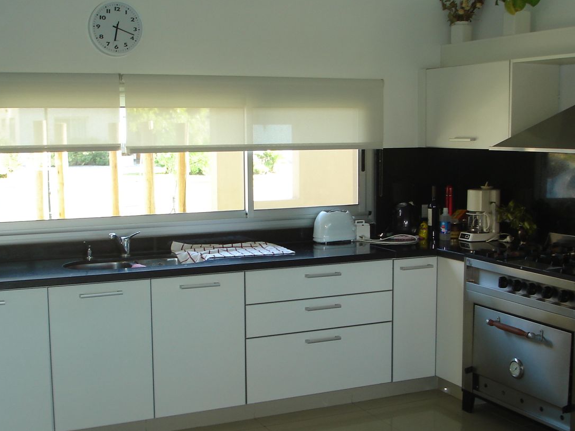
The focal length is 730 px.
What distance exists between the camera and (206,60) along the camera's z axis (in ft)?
13.7

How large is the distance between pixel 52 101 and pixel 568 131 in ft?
8.73

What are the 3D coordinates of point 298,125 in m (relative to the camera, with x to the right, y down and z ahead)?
(0.07, -0.54, 4.38)

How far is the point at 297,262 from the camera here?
3.94 metres

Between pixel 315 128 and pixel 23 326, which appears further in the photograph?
pixel 315 128

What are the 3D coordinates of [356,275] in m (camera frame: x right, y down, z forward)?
(0.39, 0.34, 4.10)

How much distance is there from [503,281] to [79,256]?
2.30 meters

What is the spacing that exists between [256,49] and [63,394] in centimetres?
220

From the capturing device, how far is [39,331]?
3.47m

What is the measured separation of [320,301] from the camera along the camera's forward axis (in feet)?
13.2

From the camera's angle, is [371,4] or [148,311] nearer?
[148,311]

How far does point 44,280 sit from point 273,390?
4.44 feet

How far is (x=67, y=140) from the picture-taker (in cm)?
388

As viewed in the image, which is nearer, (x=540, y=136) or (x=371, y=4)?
(x=540, y=136)

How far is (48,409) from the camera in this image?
3516 millimetres

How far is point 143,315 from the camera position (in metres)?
3.64

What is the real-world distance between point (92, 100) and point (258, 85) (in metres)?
0.96

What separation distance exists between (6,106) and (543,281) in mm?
2860

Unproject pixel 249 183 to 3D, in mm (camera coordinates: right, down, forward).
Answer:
(-231, -195, 4409)

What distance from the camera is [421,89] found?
4.74 m

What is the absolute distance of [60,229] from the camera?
4.00 m
